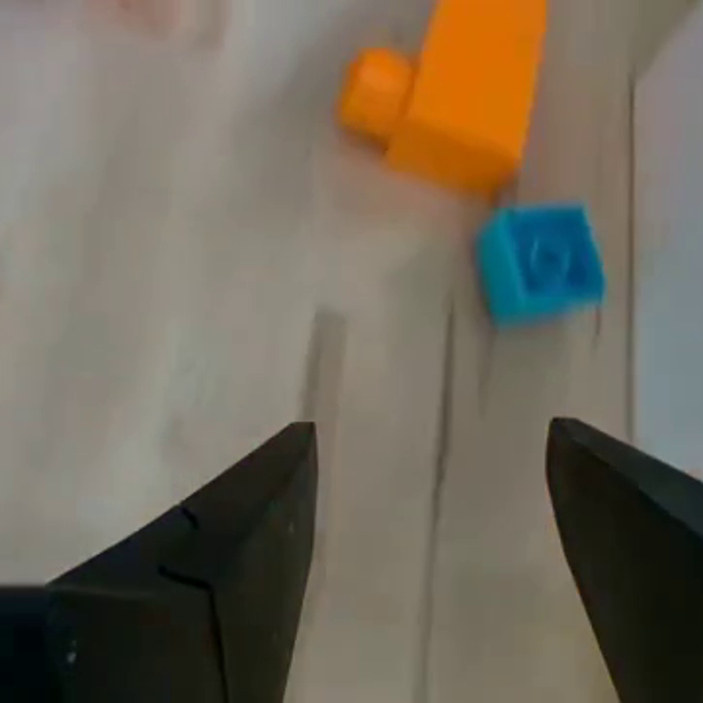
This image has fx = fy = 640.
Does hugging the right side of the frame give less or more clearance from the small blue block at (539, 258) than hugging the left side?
less
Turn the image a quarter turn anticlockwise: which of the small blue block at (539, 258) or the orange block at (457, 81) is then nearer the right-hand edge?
the small blue block
